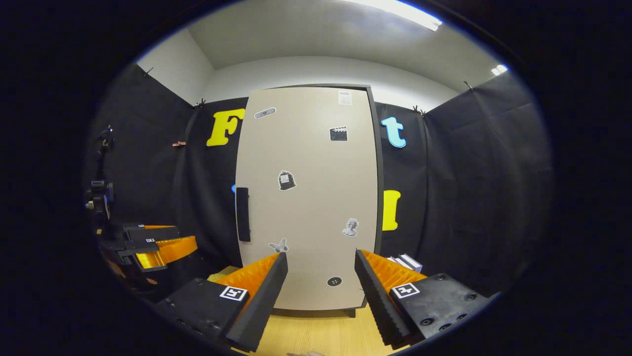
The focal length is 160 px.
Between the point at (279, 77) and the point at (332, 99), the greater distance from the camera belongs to the point at (279, 77).
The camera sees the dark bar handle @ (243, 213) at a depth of 33.2 centimetres.
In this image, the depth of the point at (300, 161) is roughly 35.5 centimetres.
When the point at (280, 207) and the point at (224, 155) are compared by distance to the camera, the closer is the point at (280, 207).
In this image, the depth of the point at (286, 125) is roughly 36.1 centimetres.
